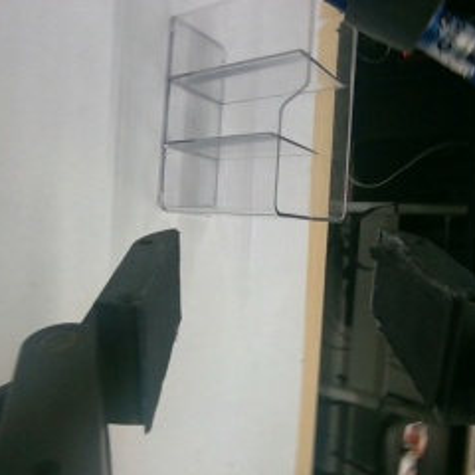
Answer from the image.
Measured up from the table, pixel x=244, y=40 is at 0.0 in.
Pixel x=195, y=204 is 1.1 in above the table.
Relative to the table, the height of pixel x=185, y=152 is 0.8 in.
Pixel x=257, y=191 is 2.9 in above the table.
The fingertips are 5.7 in off the table.
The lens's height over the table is 7.9 in.
